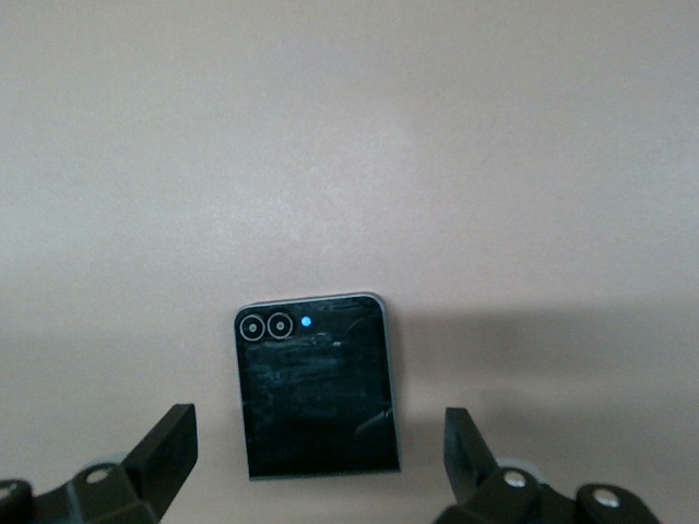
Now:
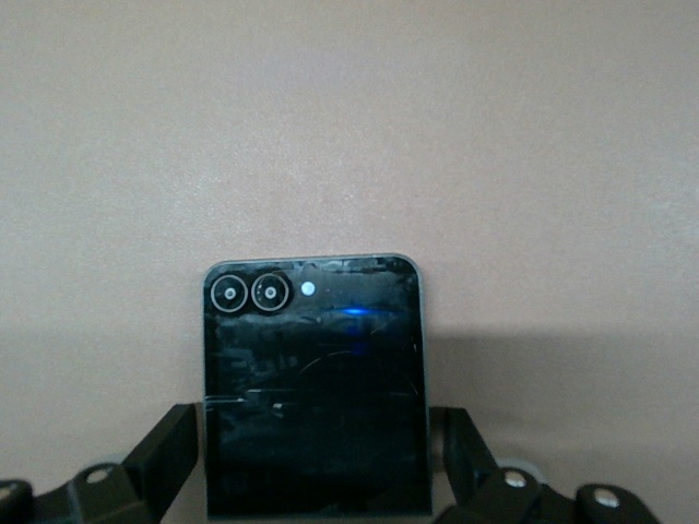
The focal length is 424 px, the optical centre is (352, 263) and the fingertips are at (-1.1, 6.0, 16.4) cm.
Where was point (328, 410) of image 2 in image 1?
[325, 404]
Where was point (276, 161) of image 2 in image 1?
[278, 226]
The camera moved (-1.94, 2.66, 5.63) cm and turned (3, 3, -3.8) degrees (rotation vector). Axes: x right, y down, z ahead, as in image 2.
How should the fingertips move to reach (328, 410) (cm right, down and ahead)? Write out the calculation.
In image 1: (325, 404)
Lens distortion: small
Corrected for the turn = (325, 404) rotated by (-3, -3, 3.8) degrees = (292, 427)
Disparity in x = 292 − 328 = -36 px
Pixels from centre = 292 − 352 = -60 px
Depth = (focal length × move right − pixels from centre × move ahead) ÷ disparity = (424 × (-1.94) − (-60) × 5.63) ÷ (-36) = (-822.56 − (-337.8)) ÷ (-36) = -484.76 ÷ (-36) = 13.5 cm
Right of the camera = (x − centre x) × depth ÷ focal length = (328 − 352) × 13.5 ÷ 424 = -0.8 cm
Down from the camera = (y − centre y) × depth ÷ focal length = (410 − 263) × 13.5 ÷ 424 = 4.7 cm
Offset = (right, down, depth) − fingertips = (-0.8, 4.7, 13.5) − (-1.1, 6.0, 16.4) = (0.3, -1.3, -2.9) cm
Would the fingertips close on that exact spot? maybe
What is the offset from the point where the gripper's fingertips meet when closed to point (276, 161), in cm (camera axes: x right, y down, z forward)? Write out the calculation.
In image 1: (278, 226)
Lens distortion: small
Corrected for the turn = (278, 226) rotated by (-3, -3, 3.8) degrees = (257, 242)
Disparity in y = 242 − 161 = 81 px
Pixels from centre = 242 − 263 = -21 px
Depth = (focal length × move down − pixels from centre × move ahead) ÷ disparity = (424 × 2.66 − (-21) × 5.63) ÷ 81 = (1127.84 − (-118.23)) ÷ 81 = 1246.07 ÷ 81 = 15.4 cm
Right of the camera = (x − centre x) × depth ÷ focal length = (276 − 352) × 15.4 ÷ 424 = -2.8 cm
Down from the camera = (y − centre y) × depth ÷ focal length = (161 − 263) × 15.4 ÷ 424 = -3.7 cm
Offset = (right, down, depth) − fingertips = (-2.8, -3.7, 15.4) − (-1.1, 6.0, 16.4) = (-1.7, -9.7, -1.0) cm
Would the fingertips close on that exact spot? no
